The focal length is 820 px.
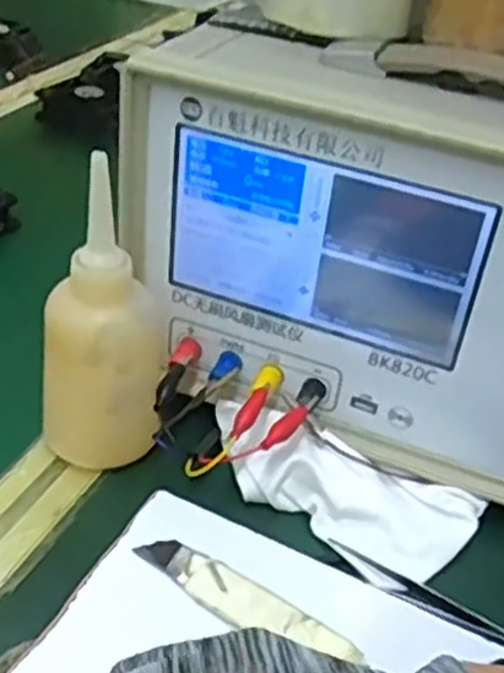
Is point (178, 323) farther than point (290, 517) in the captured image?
Yes

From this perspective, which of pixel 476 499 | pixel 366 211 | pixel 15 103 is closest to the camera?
pixel 366 211

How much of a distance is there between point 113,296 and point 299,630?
0.578 feet

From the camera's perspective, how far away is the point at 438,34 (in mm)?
415

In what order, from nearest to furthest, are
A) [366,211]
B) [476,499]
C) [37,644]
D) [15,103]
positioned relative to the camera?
1. [37,644]
2. [366,211]
3. [476,499]
4. [15,103]

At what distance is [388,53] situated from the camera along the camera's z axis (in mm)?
405

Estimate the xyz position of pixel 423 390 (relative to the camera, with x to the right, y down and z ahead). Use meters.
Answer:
(0.089, 0.028, 0.424)

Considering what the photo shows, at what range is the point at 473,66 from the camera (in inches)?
15.27

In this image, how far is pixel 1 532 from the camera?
0.404 m

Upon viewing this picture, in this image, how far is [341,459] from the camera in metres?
0.430

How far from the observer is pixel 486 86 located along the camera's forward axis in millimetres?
389

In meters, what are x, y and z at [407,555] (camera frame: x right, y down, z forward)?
(0.076, 0.108, 0.399)

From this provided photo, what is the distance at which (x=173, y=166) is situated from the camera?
41.4 cm

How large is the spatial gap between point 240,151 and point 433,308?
0.119m

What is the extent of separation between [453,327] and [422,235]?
0.049m

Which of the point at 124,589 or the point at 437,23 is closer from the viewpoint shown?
the point at 124,589

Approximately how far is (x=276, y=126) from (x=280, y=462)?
6.55 inches

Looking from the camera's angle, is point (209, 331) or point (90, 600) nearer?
point (90, 600)

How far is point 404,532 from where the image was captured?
1.338 feet

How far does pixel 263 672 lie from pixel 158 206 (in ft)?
0.828

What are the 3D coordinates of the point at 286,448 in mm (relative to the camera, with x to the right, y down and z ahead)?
(18, 58, 426)

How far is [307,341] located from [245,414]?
5.2cm

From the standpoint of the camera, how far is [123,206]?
43.5cm
